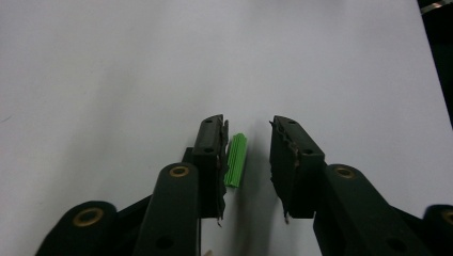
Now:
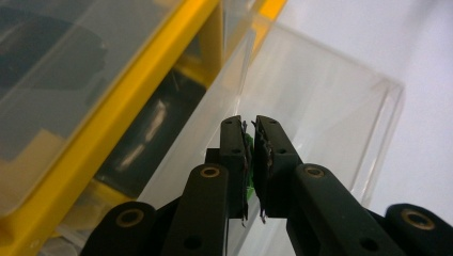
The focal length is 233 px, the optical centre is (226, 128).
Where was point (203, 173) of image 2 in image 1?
on the gripper
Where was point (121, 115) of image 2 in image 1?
moved
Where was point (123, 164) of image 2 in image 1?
out of view
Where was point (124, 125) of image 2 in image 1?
moved
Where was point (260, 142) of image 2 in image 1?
on the gripper
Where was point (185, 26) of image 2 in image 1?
out of view
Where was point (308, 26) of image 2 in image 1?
out of view
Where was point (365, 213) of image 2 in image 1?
on the gripper
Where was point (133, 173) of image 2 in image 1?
out of view
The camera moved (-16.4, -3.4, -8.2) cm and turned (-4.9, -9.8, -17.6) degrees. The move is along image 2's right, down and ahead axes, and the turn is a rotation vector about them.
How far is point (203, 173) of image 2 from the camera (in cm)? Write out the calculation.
Same point in image 1: it moves with the camera, so can't triangulate
Depth ≈ 7.3 cm
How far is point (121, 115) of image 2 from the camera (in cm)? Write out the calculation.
Same point in image 1: it moved, so can't triangulate
Depth ≈ 7.9 cm
